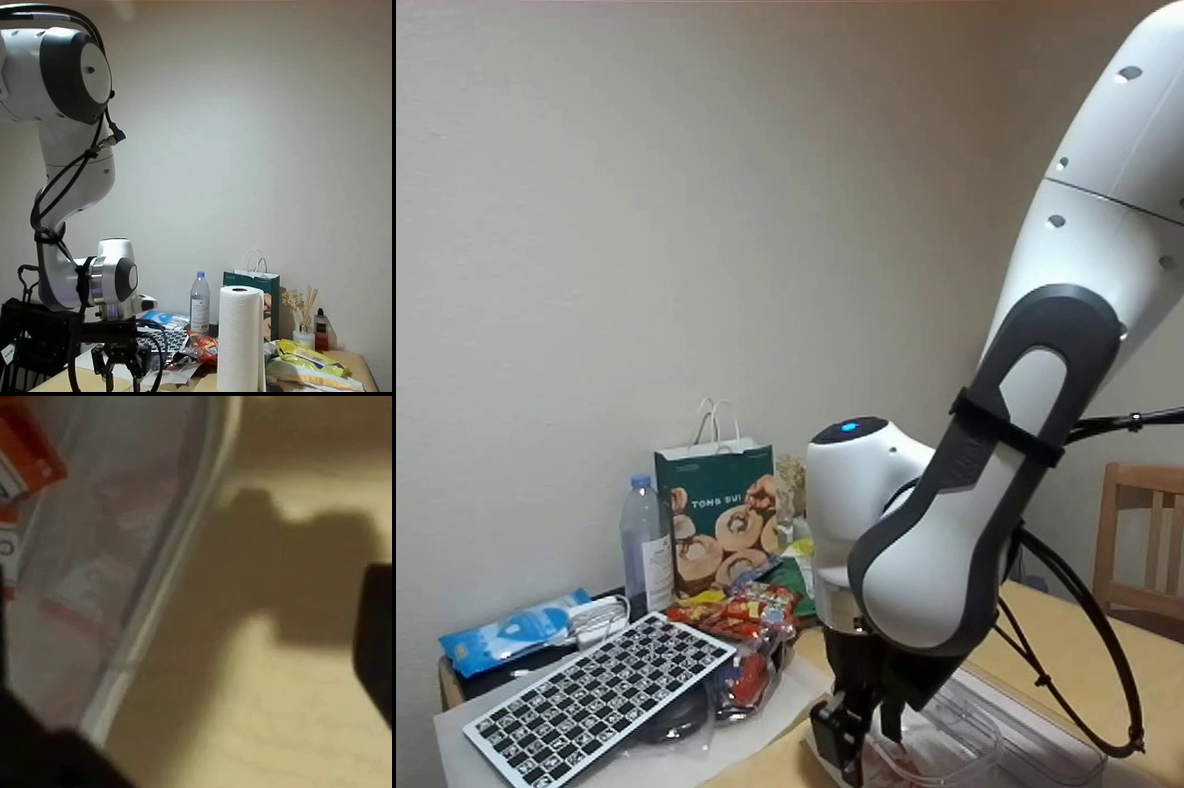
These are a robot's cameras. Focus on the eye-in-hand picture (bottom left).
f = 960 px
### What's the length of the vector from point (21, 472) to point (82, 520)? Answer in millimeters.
Approximately 21 mm.

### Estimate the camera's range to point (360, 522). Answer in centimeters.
Its depth is about 24.6 cm.

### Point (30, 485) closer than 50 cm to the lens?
yep

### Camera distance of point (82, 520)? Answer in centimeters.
It's 23.7 cm away.

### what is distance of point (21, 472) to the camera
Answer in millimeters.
The depth is 225 mm.

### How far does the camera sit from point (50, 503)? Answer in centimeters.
It's about 23.5 cm away.

